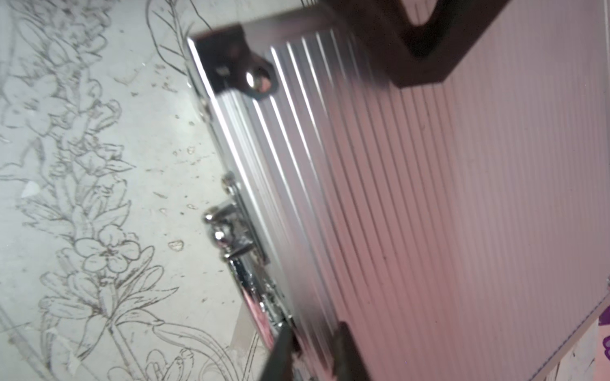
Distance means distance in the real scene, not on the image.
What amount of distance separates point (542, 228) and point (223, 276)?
167mm

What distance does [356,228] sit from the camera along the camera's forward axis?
95 mm

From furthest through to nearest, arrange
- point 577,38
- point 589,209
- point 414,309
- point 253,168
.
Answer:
point 589,209, point 577,38, point 414,309, point 253,168

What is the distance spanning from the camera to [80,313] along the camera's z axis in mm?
124

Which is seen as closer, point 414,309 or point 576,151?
point 414,309

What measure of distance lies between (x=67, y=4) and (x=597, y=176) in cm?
27.3

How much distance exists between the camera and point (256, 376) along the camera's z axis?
161mm

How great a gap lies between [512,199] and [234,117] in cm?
13.0

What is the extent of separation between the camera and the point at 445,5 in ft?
0.214

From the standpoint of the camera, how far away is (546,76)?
0.125 m

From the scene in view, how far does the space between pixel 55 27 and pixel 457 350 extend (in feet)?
0.689

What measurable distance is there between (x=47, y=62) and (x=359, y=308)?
5.87 inches

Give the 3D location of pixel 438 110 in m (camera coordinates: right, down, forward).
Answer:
(0.051, -0.028, 0.102)

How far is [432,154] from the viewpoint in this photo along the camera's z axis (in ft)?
0.339

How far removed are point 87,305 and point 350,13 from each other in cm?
15.0

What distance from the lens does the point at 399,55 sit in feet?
0.251

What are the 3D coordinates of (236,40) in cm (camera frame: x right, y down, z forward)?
(-1.8, -3.8, 7.3)

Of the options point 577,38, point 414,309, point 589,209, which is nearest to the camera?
point 414,309

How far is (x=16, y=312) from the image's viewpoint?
0.116 meters

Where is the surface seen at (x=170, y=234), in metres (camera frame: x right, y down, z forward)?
(-0.064, 0.019, 0.133)

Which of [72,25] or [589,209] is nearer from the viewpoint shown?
[72,25]

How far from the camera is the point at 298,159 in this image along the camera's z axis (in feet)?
0.276

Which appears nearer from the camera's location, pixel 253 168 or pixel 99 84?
pixel 253 168
